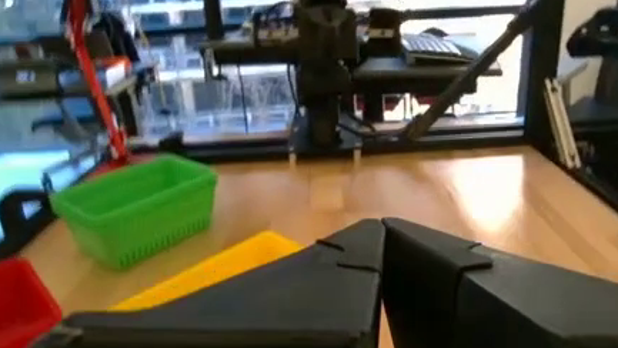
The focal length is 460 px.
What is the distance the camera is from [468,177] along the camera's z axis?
0.67 meters

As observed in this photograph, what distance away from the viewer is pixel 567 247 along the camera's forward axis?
0.48m

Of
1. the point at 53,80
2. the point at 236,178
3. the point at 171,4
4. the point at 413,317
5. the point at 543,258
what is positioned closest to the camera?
the point at 413,317

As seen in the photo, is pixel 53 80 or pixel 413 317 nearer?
pixel 413 317

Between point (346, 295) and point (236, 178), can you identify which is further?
point (236, 178)

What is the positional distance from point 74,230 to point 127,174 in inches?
3.91

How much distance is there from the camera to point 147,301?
0.35 m

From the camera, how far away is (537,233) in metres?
0.51

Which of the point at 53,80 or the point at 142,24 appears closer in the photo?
the point at 53,80

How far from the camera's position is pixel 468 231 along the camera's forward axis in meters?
0.53

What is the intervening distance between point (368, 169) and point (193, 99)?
9.331 feet

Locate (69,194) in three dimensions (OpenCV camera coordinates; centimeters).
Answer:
(-27.7, 2.4, 55.4)

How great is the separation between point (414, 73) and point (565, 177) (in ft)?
1.73

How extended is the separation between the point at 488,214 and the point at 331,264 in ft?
1.79

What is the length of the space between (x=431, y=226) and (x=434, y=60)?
0.69 metres

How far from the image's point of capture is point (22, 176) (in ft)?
11.60

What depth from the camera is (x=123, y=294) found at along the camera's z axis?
0.48 meters

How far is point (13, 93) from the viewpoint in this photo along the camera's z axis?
2.01m

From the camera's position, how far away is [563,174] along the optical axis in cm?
65.9

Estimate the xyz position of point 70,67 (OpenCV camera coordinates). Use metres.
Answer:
(-1.066, -0.479, 2.125)

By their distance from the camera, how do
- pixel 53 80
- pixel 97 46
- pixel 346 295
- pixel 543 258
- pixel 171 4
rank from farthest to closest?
pixel 171 4 > pixel 97 46 > pixel 53 80 > pixel 543 258 > pixel 346 295

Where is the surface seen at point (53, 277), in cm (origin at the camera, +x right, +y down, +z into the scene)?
(-27.5, 11.1, 51.8)

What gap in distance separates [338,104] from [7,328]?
0.54 m
